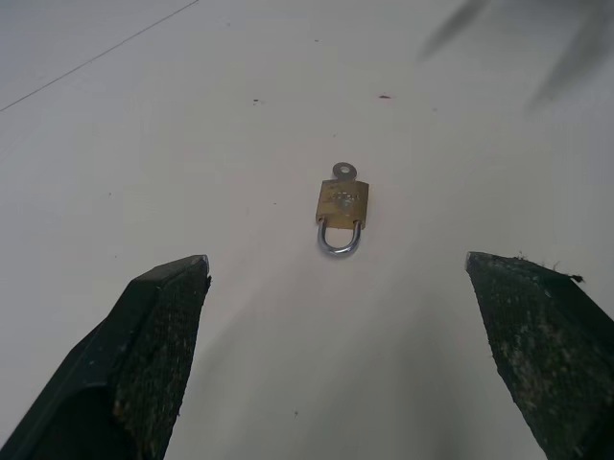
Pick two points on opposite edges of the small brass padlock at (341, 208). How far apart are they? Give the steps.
Physical size ≈ 2.2 cm
Edge pixels: (318, 207), (366, 211)
Size in pixels = √((366 − 318)² + (211 − 207)²) = 48 px
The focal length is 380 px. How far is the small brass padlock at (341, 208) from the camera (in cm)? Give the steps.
Depth = focal length × physical size ÷ size in pixels = 380 × 2.2 ÷ 48 = 17.4 cm
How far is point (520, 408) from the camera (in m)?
0.079
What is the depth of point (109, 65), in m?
0.285
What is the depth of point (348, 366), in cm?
13.6
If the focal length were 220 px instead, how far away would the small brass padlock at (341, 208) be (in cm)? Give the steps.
Depth = focal length × physical size ÷ size in pixels = 220 × 2.2 ÷ 48 = 10.1 cm
